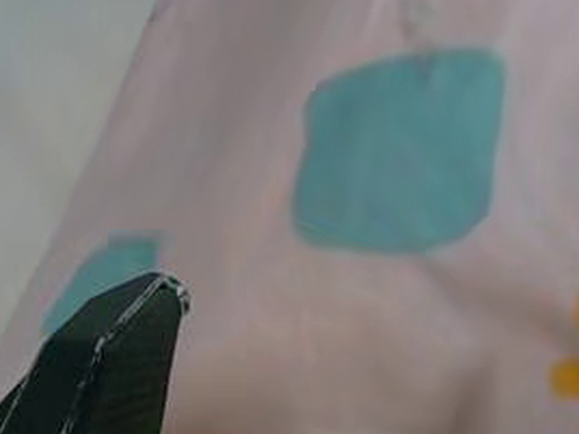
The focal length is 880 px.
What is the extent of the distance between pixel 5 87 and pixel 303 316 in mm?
250

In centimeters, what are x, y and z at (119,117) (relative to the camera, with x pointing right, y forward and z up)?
(-7.7, 41.4, 4.6)

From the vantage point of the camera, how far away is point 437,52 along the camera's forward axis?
0.265m

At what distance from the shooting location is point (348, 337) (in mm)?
243

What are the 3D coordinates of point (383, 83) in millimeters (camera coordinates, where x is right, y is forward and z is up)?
(30, 276, 42)

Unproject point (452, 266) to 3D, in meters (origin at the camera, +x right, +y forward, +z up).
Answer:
(0.043, 0.228, -0.013)

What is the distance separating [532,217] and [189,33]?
24.6cm

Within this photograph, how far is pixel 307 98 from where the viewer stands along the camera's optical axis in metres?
0.305

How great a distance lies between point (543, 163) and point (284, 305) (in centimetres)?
8.6

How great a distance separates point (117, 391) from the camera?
9.1cm

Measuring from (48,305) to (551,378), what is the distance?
20.7 cm

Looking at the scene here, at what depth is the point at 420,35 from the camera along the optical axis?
272 mm

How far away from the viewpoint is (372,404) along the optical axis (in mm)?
246

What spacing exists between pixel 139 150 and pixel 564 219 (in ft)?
0.725

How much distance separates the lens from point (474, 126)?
24.9 centimetres

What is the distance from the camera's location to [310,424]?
0.258m

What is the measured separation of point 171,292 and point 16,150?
1.060 ft

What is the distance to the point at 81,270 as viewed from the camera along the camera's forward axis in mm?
365
